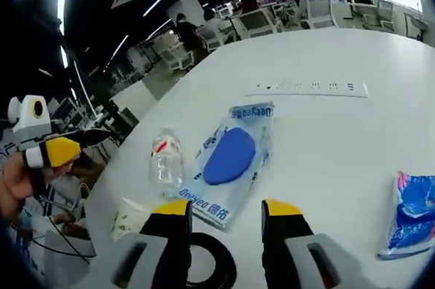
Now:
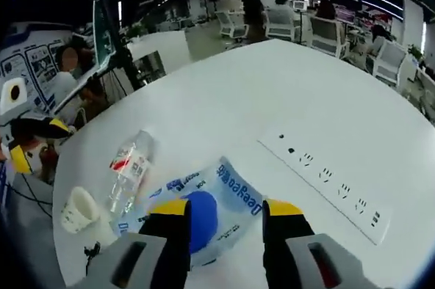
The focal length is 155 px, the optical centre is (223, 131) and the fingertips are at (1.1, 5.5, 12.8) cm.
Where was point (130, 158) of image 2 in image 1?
[166, 140]
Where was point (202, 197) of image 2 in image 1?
[232, 132]
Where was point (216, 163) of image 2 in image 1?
[228, 115]
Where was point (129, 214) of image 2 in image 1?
[184, 182]
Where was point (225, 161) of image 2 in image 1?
[233, 107]
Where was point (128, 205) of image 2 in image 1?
[180, 176]
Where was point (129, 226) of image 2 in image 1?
[189, 189]
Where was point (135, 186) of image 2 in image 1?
[179, 161]
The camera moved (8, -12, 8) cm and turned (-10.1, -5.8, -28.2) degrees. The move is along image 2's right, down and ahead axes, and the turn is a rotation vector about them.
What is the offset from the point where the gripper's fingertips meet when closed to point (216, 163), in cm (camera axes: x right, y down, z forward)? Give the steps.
Match in image 1: (228, 115)
Lens distortion: small
With the camera's turn undone = (228, 115) rotated by (10.1, 5.8, 28.2) degrees = (258, 96)
Parallax in y = 96 - 163 = -67 px
Pixels from centre = 96 - 131 = -35 px
Depth = (focal length × move down - pixels from centre × move ahead) / parallax = (155 × (-12) - (-35) × 8) / (-67) = (-1860 - (-280)) / (-67) = -1580 / (-67) = 23.6 cm
Right of the camera = (x - centre x) × depth / focal length = (216 - 223) × 23.6 / 155 = -1.1 cm
Down from the camera = (y - centre y) × depth / focal length = (163 - 131) × 23.6 / 155 = 4.9 cm
Offset = (right, down, depth) - fingertips = (-1.1, 4.9, 23.6) - (1.1, 5.5, 12.8) = (-2.2, -0.6, 10.8) cm
Between the fingers? no
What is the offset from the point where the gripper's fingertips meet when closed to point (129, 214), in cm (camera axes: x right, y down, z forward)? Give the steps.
Match in image 1: (184, 182)
Lens distortion: too large to triangulate
Estimated depth ≈ 18.2 cm
Right of the camera ≈ -14.6 cm
Down from the camera ≈ 13.0 cm
Offset = (right, down, depth) - fingertips = (-14.6, 13.0, 18.2) - (1.1, 5.5, 12.8) = (-15.7, 7.5, 5.4) cm
Between the fingers? no
